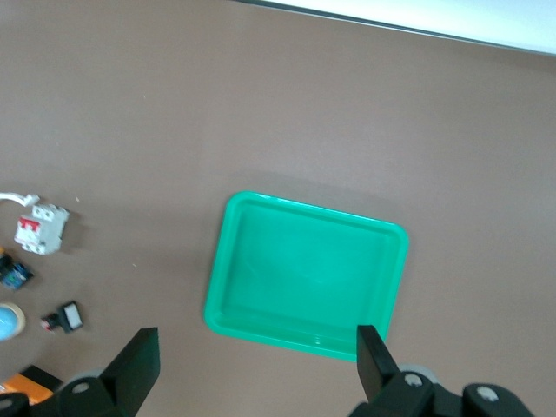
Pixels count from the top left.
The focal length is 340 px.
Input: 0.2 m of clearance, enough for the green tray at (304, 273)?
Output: no
